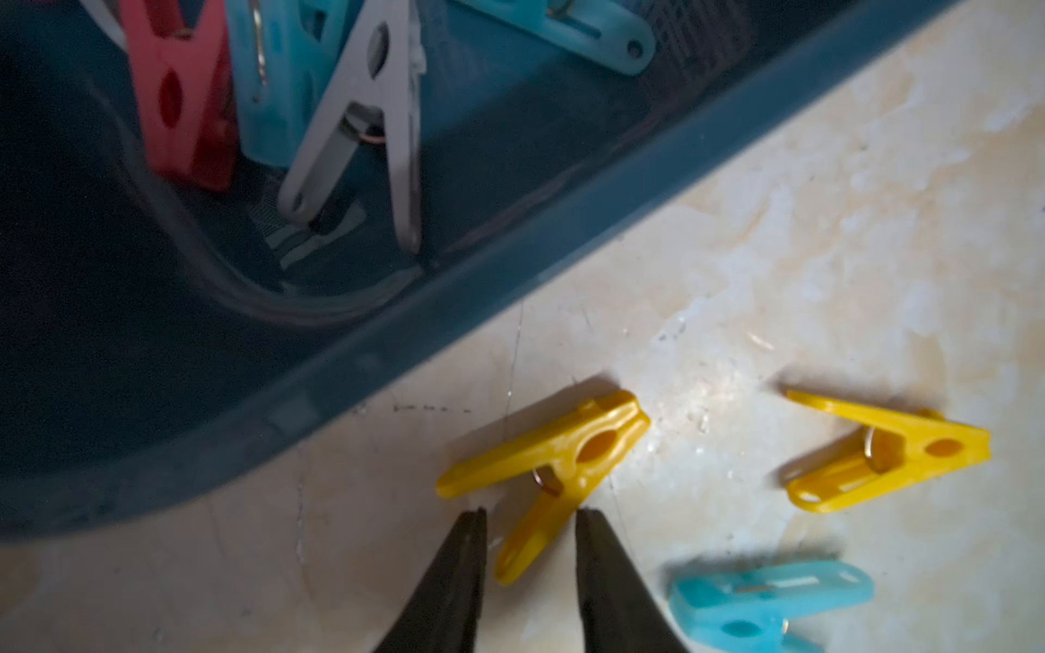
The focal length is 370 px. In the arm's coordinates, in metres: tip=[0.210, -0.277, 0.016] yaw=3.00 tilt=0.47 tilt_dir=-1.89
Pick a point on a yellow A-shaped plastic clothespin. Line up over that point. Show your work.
Yellow A-shaped plastic clothespin: at (559, 453)
Spot straight below the gripper: (528, 530)
Offset right in the image ≈ 0.007 m
Offset up in the image ≈ 0.019 m
Image right, in the arm's axes = (cos(yaw), sin(yaw)) = (cos(3.00), sin(3.00)) = (-0.990, 0.141)
Image up, in the arm's axes = (-sin(yaw), cos(yaw)) = (-0.141, -0.990)
Move = offset right × image right + offset up × image up = 0.007 × (-0.990, 0.141) + 0.019 × (-0.141, -0.990) = (-0.010, -0.018) m
Goal = tip + move = (0.210, -0.277) + (-0.010, -0.018) = (0.200, -0.295) m
Length of the move = √((-0.010)² + (-0.018)²) = 0.021 m
Lined up already (within 0.02 m)? 0.021 ≥ 0.02, so no
